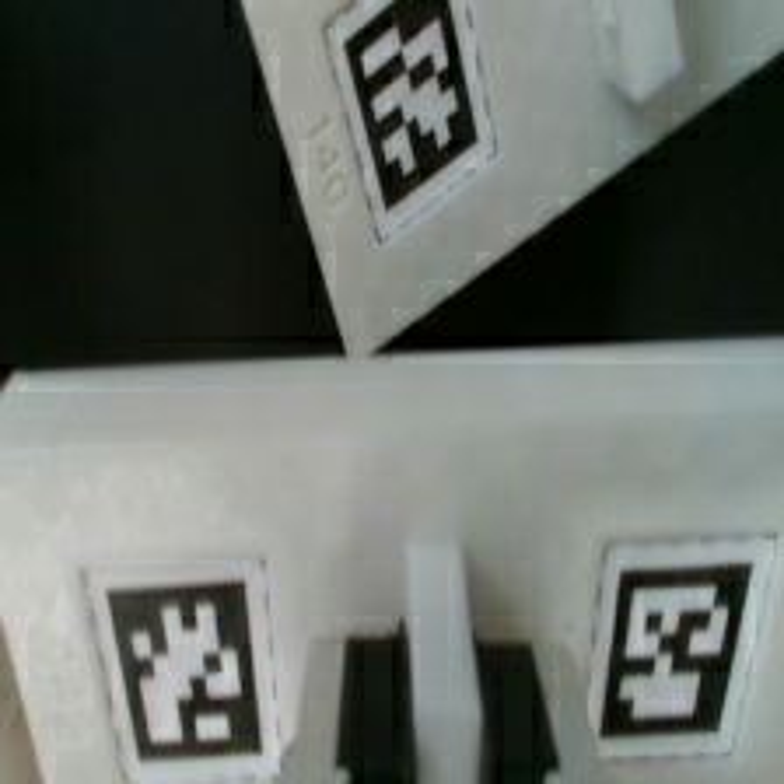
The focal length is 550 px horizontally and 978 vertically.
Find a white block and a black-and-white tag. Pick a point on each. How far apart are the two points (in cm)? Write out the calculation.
White block: pixel (642, 47), depth ~ 9.0 cm
Black-and-white tag: pixel (677, 624), depth ~ 11.0 cm
Gap in the image plane ~ 6.0 cm
Depth gap = 11.0 - 9.0 = 2.0 cm
Total distance = sqrt(gap in the image plane**2 + depth gap**2) = sqrt(6.0**2 + 2.0**2) = 6.3 cm
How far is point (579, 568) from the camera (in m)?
0.106
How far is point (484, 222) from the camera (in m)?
0.112
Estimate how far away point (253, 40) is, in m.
0.106
